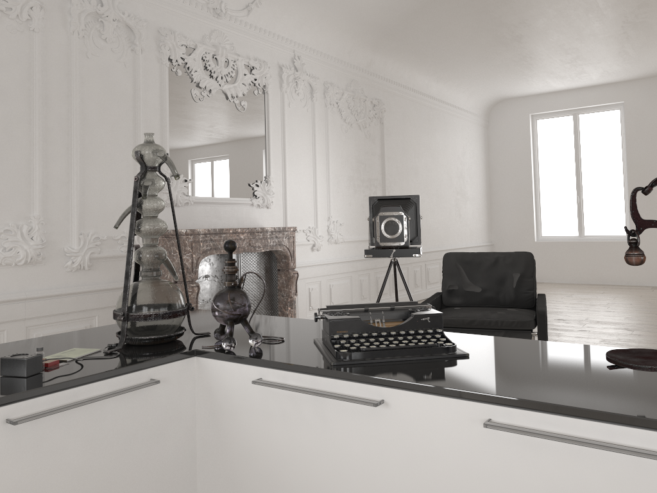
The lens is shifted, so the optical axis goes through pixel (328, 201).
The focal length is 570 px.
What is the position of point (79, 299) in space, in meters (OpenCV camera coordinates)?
(-1.95, 0.77, 4.43)

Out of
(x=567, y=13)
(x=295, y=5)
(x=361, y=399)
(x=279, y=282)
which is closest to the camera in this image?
(x=361, y=399)

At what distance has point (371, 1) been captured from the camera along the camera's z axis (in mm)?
6558

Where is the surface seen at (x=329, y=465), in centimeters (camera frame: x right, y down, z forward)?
(0, 63, 135)

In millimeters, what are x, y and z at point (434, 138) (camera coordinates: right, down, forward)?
(1870, -1105, 9986)

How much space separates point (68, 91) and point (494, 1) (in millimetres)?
4787

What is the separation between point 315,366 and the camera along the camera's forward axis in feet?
4.56

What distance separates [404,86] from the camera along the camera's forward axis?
9.07 metres

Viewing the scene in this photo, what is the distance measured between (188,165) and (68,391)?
13.9 feet

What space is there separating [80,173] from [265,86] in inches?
97.8

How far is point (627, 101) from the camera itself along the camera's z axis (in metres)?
10.7

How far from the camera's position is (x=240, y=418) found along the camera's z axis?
1.52 metres

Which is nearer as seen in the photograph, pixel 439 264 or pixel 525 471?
pixel 525 471

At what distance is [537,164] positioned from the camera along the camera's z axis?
38.5 ft

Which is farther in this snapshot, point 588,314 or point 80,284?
point 588,314

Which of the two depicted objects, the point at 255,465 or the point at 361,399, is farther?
the point at 255,465

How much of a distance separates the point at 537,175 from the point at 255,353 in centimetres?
1115

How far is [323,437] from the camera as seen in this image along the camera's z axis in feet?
4.48

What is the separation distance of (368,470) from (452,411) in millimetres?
268

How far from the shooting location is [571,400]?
1.07 m

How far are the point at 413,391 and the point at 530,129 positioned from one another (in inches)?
448

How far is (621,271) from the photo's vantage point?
35.0 ft

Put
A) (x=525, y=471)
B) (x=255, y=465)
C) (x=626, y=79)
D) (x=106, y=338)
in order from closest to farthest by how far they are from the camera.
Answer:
(x=525, y=471), (x=255, y=465), (x=106, y=338), (x=626, y=79)
